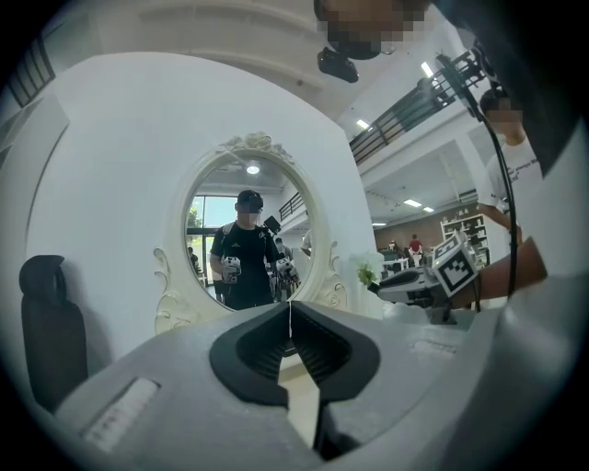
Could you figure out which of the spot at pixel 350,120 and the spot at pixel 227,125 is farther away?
The spot at pixel 350,120
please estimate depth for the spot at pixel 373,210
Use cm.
444.9 cm
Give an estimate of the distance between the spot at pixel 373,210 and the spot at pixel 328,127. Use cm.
443.3 cm
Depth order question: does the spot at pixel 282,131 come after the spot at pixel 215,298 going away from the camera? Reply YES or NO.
YES
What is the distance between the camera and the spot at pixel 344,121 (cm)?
375.9 cm
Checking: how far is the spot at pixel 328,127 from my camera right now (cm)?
82.3 cm
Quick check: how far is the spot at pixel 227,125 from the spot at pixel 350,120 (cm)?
509.9 cm
